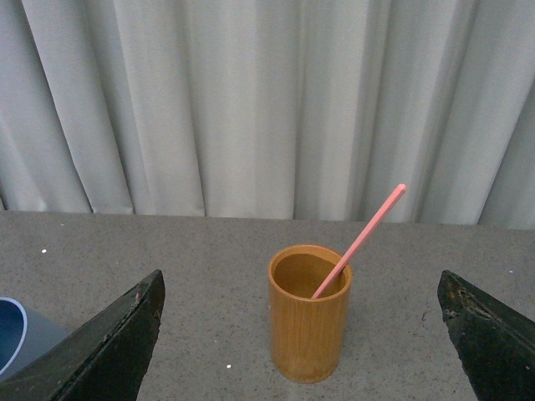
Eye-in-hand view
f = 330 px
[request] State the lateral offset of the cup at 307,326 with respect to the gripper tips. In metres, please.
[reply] Right by 0.028 m.
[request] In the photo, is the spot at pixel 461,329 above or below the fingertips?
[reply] Below.
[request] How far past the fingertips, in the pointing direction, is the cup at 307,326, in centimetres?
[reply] About 13.6 cm.
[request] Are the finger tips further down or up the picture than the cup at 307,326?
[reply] Up.
